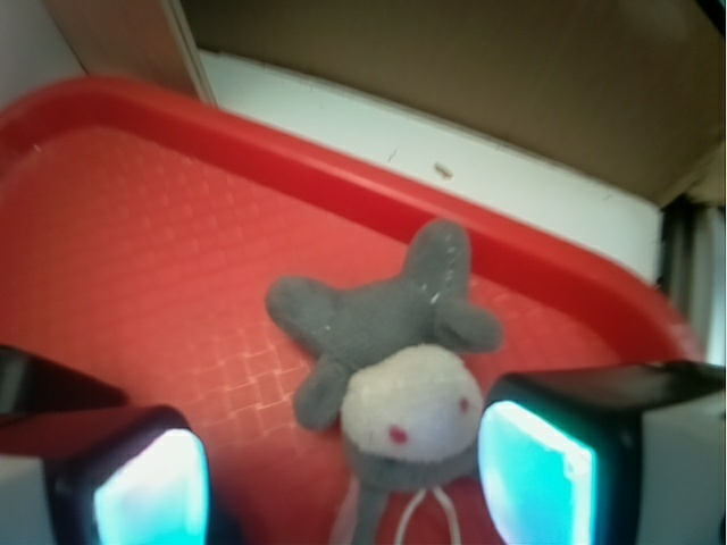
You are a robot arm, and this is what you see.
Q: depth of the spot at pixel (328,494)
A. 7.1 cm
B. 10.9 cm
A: B.
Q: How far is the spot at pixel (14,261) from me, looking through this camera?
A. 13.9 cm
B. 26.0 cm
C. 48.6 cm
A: A.
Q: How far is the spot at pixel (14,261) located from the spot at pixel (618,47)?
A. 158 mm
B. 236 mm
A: B.
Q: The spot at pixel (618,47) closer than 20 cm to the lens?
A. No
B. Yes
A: B.
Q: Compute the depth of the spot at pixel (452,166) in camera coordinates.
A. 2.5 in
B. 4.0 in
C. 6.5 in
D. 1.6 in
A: C.
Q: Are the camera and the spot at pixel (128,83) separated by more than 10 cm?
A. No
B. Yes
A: B.
